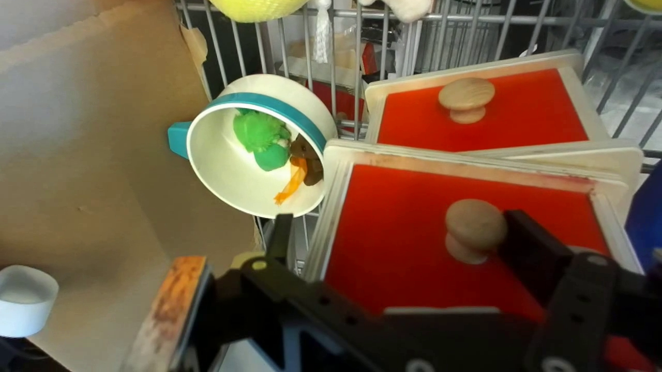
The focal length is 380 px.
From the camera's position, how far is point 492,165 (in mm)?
189

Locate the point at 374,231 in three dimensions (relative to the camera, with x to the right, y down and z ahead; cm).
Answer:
(2.1, 2.1, 17.5)

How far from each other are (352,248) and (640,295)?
10.0cm

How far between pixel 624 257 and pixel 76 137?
0.331 m

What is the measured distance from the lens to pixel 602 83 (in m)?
0.273

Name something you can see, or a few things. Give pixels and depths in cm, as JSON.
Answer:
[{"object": "wooden knob", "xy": [472, 228], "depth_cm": 15.1}]

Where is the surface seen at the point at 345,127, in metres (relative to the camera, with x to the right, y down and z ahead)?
(0.015, -0.055, 0.357)

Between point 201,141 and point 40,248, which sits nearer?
point 40,248

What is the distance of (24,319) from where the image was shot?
245mm

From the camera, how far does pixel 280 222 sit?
0.475 ft

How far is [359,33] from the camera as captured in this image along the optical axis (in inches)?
11.36

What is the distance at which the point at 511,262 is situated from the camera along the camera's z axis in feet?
0.497

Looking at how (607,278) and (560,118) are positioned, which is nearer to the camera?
(607,278)

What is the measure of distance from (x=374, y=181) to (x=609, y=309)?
120 millimetres

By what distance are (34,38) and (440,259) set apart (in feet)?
0.888

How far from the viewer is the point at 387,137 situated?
257mm

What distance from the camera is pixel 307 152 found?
1.078 feet

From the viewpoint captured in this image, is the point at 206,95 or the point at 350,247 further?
the point at 206,95
